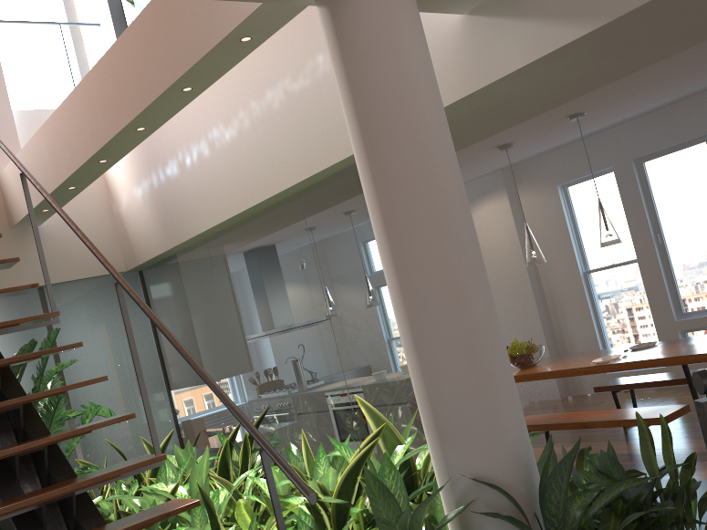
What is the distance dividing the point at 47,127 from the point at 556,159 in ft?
18.2

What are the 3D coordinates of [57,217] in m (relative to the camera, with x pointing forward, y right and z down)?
(6.14, -2.20, -0.35)

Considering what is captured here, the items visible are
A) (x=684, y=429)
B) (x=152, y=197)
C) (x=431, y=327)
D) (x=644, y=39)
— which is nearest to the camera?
(x=431, y=327)

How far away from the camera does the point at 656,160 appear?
7.91m

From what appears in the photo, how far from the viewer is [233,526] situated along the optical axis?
3.79m

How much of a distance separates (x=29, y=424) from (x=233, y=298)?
2284 mm

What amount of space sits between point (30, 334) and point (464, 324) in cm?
438

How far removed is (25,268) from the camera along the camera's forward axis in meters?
5.94

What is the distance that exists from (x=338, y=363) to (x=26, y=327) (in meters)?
1.67

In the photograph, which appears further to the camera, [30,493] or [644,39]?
[644,39]

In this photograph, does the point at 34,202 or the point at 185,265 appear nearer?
the point at 34,202

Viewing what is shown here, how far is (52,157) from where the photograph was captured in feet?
16.4

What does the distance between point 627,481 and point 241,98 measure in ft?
10.2

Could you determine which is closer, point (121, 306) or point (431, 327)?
point (431, 327)

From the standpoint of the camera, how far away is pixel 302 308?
15.7 ft

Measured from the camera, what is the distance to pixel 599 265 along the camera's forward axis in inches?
342

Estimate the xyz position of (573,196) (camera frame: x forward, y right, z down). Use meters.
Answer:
(8.81, 2.42, -0.75)

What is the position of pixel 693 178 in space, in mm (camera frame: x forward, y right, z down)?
(7631, 3271, -834)

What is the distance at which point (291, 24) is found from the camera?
4176 mm

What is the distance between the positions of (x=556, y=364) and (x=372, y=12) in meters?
4.61

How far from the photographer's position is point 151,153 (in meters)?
5.68

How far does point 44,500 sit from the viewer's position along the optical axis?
8.96ft

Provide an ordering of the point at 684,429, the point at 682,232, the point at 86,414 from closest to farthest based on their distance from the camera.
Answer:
1. the point at 86,414
2. the point at 684,429
3. the point at 682,232
